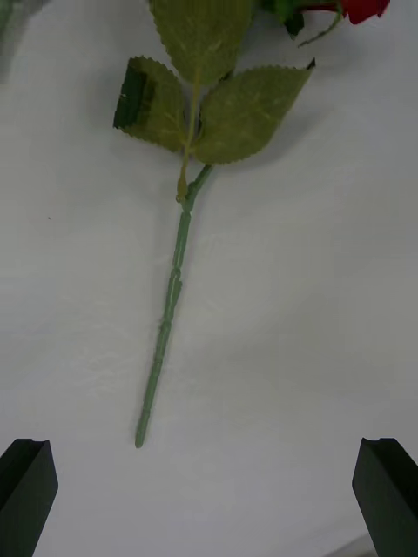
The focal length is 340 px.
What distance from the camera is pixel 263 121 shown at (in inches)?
5.40

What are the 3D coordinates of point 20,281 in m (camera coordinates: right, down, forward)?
(-0.095, 0.001, 0.173)

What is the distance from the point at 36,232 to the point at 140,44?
9.7cm

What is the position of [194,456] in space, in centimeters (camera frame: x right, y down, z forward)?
(-0.9, 12.5, 23.9)

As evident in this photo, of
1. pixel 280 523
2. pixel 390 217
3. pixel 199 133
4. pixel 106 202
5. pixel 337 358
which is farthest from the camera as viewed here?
pixel 280 523

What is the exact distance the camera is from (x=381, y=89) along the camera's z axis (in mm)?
166

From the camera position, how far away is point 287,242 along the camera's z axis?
0.189 m

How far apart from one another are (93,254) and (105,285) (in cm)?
1.8

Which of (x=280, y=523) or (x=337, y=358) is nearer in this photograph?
(x=337, y=358)

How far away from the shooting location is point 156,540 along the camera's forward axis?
0.268 m

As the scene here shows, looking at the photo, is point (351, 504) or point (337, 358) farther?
point (351, 504)

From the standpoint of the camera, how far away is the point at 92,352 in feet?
0.642

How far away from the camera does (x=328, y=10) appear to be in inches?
5.87

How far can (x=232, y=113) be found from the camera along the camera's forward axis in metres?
0.136

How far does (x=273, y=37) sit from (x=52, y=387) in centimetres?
21.6

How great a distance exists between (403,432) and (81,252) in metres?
0.273

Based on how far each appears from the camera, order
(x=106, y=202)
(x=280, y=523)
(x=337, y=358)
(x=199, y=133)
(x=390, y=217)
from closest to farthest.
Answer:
(x=199, y=133)
(x=106, y=202)
(x=390, y=217)
(x=337, y=358)
(x=280, y=523)

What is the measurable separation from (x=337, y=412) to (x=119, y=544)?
0.646 feet

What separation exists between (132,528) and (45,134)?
27.8 centimetres

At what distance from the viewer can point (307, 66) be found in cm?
15.6

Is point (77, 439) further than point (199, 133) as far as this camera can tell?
Yes

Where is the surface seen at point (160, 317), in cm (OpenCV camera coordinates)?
(-2.6, 2.2, 19.4)

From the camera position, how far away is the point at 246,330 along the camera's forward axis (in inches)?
8.12
